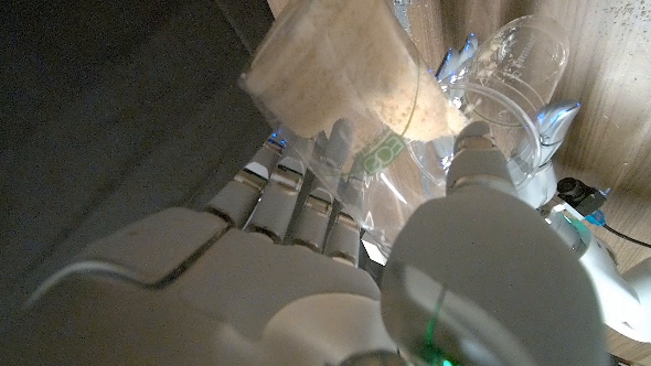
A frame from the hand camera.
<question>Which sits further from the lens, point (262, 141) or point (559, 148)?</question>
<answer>Point (262, 141)</answer>
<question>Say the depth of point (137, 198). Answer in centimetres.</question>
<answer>39.5 cm</answer>
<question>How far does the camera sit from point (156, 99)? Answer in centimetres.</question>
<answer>39.3 cm</answer>
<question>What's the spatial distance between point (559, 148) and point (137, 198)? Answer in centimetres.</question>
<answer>64.6 cm</answer>
